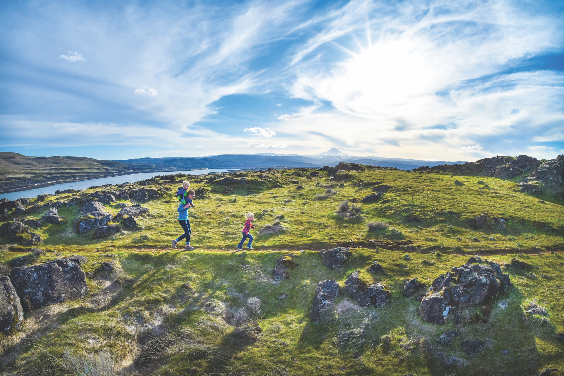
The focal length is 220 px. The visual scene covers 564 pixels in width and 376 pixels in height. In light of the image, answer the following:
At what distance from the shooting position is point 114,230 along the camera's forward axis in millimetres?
21344

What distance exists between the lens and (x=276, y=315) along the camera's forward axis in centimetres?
1144

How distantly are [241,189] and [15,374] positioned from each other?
45.2 metres

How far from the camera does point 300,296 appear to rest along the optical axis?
12578 mm

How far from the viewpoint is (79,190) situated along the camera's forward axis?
172 ft

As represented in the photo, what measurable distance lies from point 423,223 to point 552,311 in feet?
42.5

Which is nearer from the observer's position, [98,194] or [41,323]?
[41,323]

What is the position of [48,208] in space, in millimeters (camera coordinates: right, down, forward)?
(-28885, 2583, 26766)

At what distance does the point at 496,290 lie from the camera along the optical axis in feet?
31.9

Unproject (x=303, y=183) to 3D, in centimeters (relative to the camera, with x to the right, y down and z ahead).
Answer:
(602, -126, 6031)

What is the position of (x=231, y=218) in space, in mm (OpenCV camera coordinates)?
(-6229, 3783, 26609)

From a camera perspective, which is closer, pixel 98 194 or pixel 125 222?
pixel 125 222

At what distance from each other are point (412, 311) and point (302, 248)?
354 inches

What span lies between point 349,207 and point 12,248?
3188 cm

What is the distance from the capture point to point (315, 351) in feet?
29.7

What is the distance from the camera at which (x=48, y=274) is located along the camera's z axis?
1144 cm

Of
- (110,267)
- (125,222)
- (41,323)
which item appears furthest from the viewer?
(125,222)

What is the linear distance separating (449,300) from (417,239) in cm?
945

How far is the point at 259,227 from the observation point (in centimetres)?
2347

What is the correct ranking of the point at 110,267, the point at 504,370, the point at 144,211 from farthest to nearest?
the point at 144,211 > the point at 110,267 > the point at 504,370

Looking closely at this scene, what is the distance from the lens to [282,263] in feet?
50.2

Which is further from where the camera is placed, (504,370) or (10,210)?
(10,210)

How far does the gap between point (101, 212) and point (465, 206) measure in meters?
40.5
